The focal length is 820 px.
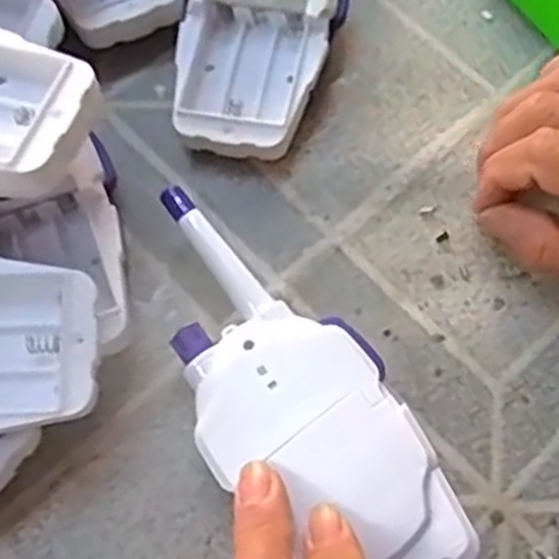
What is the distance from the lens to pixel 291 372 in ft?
0.91

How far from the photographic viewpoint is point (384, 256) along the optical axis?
0.33 m

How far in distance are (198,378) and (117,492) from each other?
0.05 metres

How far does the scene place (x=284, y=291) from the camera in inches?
12.88

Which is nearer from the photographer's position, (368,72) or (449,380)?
(449,380)

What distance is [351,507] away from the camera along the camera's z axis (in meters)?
0.26

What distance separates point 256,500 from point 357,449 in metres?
0.04

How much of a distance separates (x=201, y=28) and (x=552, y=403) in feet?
0.69

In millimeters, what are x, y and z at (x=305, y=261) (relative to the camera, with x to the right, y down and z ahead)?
(11, -7, 331)

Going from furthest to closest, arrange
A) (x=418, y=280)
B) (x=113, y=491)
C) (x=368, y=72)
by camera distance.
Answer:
(x=368, y=72), (x=418, y=280), (x=113, y=491)

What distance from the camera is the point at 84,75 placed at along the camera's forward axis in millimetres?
271

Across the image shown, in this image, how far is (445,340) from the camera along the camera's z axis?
31.8cm

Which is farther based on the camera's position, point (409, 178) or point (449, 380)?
point (409, 178)

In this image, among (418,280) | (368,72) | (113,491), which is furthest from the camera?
(368,72)

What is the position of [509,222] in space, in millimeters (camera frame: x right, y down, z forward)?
(88, -22, 308)

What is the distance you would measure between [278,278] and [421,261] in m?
0.06

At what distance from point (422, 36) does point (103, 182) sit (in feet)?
0.54

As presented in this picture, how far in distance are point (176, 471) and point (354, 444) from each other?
70mm

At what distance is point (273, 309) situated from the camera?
0.30m

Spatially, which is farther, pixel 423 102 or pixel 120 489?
pixel 423 102

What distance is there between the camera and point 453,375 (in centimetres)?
31.2

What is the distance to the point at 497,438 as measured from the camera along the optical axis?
0.993 feet

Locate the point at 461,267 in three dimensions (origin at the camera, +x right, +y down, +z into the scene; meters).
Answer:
(0.074, -0.005, 0.331)
